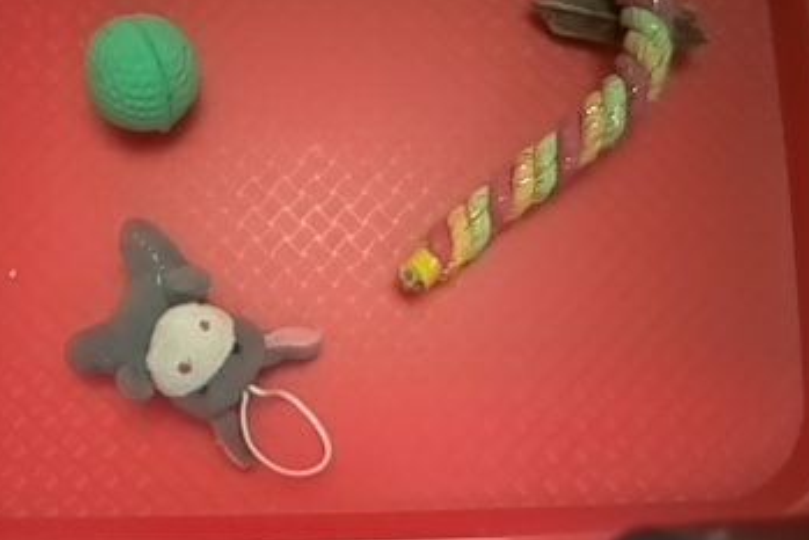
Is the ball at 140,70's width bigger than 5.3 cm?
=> no
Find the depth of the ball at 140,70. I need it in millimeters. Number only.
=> 251
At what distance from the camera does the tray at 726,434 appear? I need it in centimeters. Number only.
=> 27.4
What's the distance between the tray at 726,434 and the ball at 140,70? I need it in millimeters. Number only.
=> 242
